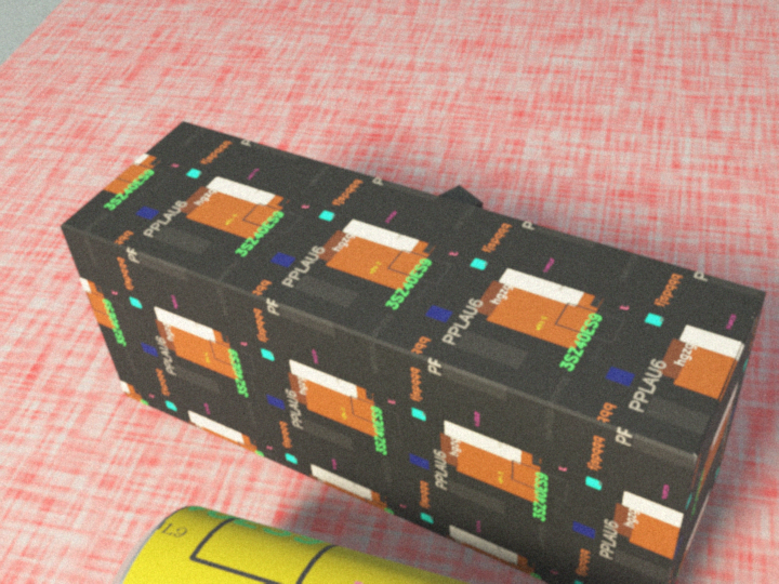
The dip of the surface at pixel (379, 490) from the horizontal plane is 90°.
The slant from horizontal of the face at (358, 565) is 37°.
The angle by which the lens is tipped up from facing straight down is 46°.
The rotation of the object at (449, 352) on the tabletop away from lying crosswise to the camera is 30°.
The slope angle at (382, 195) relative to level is 0°.
